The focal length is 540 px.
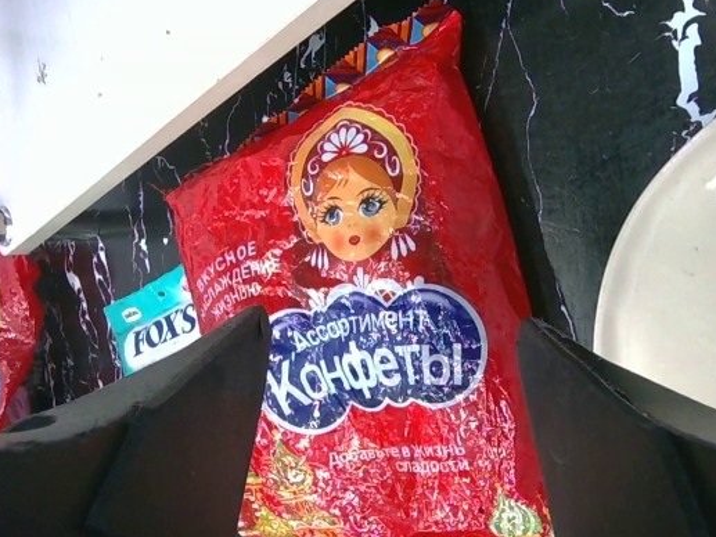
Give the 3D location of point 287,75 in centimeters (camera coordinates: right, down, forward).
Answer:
(-4.0, -11.1, 31.2)

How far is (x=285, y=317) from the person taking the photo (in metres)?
0.27

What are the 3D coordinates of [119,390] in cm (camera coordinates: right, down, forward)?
(-4.0, 2.1, 9.4)

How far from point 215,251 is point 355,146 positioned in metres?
0.10

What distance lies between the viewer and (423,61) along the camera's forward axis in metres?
0.22

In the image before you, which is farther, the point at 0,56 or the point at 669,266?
the point at 0,56

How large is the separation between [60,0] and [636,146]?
341 millimetres

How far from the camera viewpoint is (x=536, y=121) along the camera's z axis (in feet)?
0.73

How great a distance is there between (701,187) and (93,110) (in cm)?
31.7

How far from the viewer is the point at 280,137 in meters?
0.26

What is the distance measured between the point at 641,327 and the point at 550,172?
72 mm

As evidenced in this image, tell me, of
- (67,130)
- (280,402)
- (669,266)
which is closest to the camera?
(669,266)

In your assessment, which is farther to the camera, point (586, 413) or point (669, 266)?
point (669, 266)

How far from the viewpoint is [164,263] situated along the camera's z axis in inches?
16.23

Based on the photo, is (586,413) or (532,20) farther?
(532,20)

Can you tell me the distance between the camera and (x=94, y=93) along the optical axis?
1.055ft

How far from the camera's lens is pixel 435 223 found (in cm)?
21.8

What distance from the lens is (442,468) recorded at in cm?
22.2

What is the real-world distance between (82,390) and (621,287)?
19.28 inches

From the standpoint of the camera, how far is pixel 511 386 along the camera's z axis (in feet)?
0.68

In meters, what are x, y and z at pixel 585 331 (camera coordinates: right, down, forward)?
(0.094, 0.026, 0.219)

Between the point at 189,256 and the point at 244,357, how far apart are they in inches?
7.59

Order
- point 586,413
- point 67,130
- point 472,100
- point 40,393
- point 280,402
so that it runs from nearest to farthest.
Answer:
point 586,413
point 472,100
point 280,402
point 67,130
point 40,393
